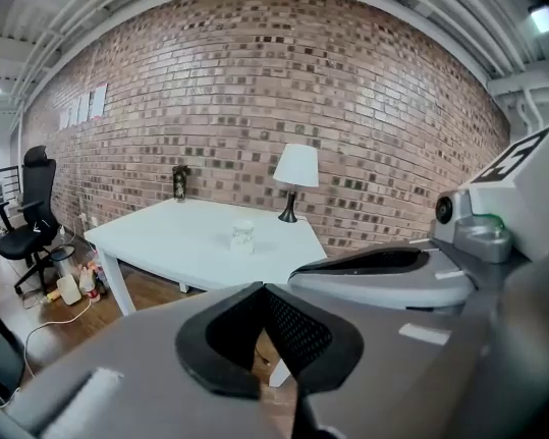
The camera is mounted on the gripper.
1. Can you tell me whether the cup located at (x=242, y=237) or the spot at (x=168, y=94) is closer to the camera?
the cup located at (x=242, y=237)
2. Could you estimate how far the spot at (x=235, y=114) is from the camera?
72.0 cm
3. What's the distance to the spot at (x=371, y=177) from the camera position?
82.5 cm
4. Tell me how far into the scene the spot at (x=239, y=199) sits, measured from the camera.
87.3 cm
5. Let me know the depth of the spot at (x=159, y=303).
90.9 cm
